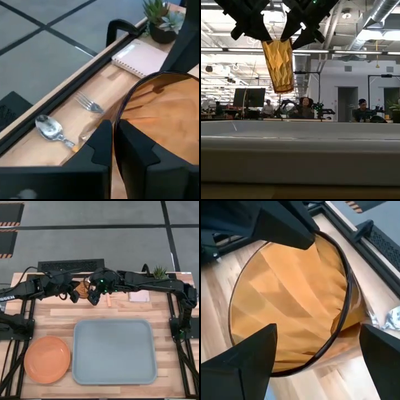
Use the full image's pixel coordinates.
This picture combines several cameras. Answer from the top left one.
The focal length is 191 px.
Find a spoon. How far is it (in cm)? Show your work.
Position in the image: (50, 128)
Edges: (36, 117), (72, 146)
Size in the image = √((72 − 36)² + (146 − 117)²) = 46 px
True size ≈ 9.8 cm
Depth = focal length × true size ÷ size in the image = 191 × 9.8 ÷ 46 = 40.7 cm
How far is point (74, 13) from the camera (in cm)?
254.6
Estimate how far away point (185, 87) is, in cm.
13.8
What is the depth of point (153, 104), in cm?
14.5
